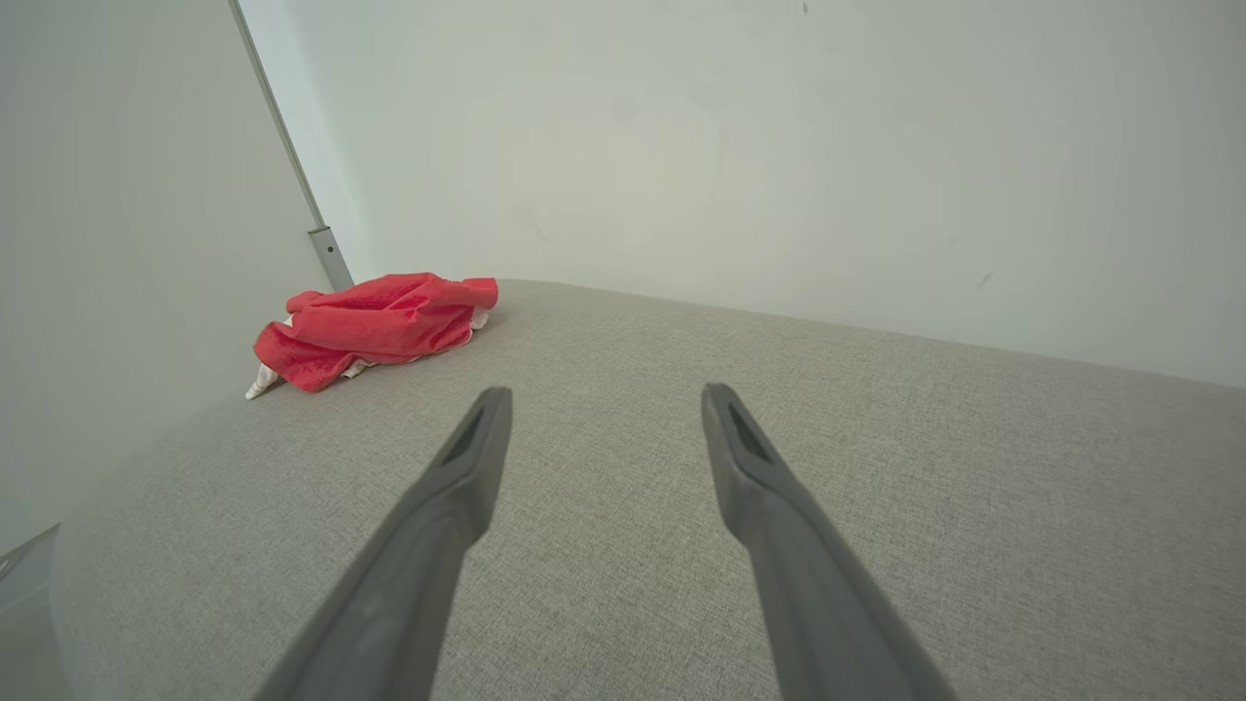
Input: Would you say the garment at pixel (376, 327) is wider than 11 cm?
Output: No
